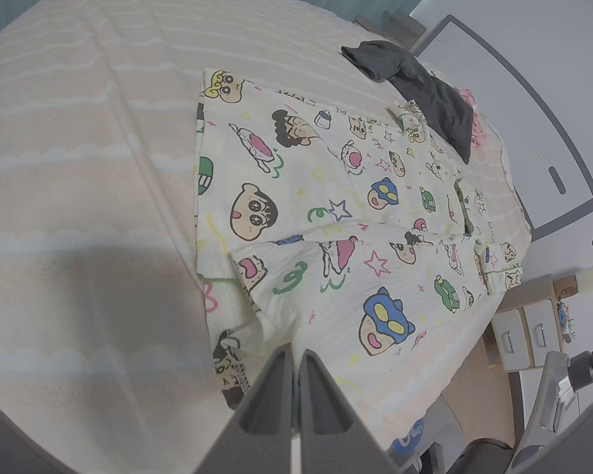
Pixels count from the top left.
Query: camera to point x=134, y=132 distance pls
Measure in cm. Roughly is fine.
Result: 15 centimetres.
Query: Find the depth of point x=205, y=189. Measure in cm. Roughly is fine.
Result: 16 centimetres.
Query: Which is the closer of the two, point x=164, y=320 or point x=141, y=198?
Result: Point x=164, y=320.
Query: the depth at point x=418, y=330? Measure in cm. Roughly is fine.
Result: 14 centimetres.
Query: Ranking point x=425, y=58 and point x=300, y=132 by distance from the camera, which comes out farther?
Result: Point x=425, y=58.
